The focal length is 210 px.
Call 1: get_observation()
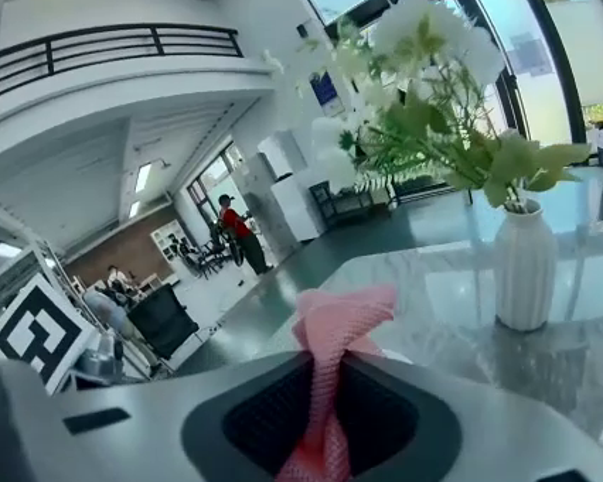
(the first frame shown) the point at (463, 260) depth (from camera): 0.3 metres
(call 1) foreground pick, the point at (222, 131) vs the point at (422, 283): the point at (422, 283)
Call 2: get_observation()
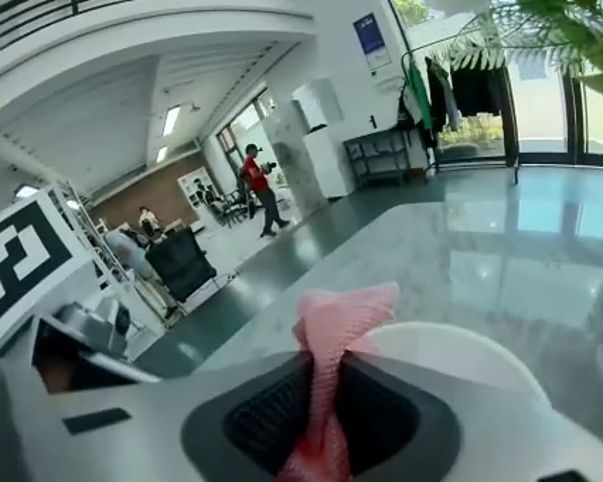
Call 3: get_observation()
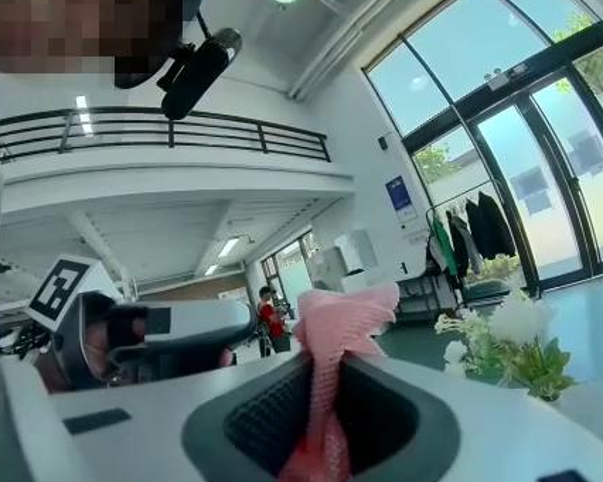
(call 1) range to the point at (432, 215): 2.0 metres
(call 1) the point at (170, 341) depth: 1.7 metres
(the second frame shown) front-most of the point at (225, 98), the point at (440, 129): the point at (440, 129)
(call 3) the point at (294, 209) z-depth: 4.3 metres
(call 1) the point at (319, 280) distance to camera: 2.0 metres
